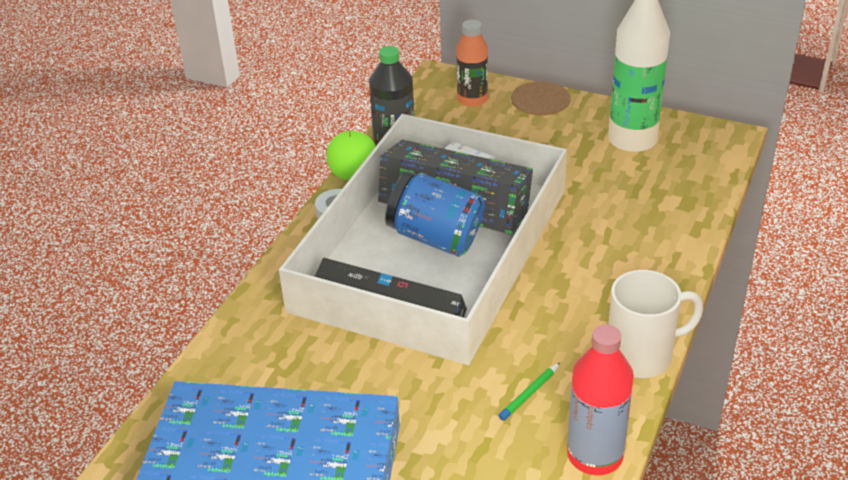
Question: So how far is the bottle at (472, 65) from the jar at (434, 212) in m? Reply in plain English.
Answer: The bottle at (472, 65) and the jar at (434, 212) are 0.42m apart.

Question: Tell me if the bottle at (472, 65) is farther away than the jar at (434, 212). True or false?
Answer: true

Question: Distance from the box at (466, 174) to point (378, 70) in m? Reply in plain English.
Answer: The segment joining point (378, 70) and the box at (466, 174) has a length of 0.25m.

